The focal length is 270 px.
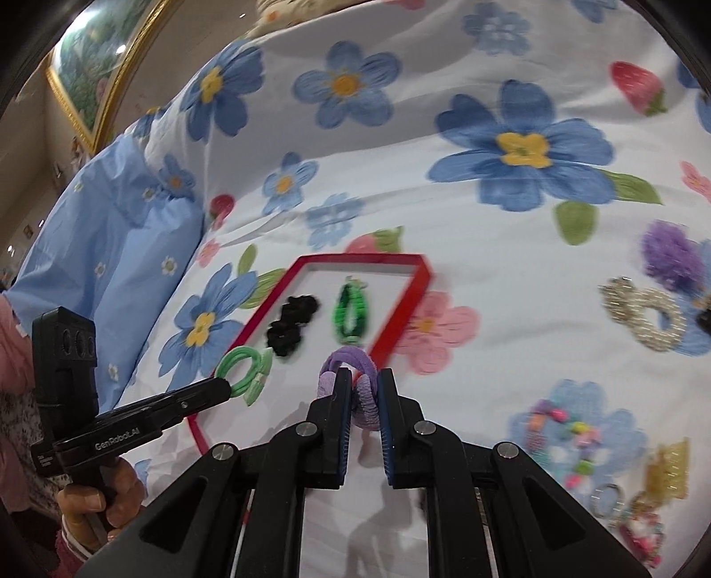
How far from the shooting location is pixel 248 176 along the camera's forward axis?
0.528m

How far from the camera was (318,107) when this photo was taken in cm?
37.6

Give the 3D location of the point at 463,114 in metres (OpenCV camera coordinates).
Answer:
(0.156, -0.292, 0.324)

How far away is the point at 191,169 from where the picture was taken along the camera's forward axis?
0.548 m

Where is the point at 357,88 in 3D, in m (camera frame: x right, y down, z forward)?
(-0.007, -0.349, 0.341)

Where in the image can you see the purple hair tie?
[366,402]

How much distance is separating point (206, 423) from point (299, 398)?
0.159 metres

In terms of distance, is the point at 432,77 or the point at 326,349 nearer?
the point at 326,349

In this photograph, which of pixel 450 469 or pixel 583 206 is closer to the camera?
pixel 450 469

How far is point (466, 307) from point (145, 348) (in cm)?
69.3

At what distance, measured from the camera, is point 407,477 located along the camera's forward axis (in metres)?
0.066

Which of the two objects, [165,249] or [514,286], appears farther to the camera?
[165,249]

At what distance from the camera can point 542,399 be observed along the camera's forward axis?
149 millimetres

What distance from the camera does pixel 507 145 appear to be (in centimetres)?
30.2

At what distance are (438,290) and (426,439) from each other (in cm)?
19.3

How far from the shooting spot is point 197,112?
16.17 inches

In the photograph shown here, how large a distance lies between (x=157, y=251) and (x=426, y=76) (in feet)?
2.332

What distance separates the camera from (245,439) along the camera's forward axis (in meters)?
0.251
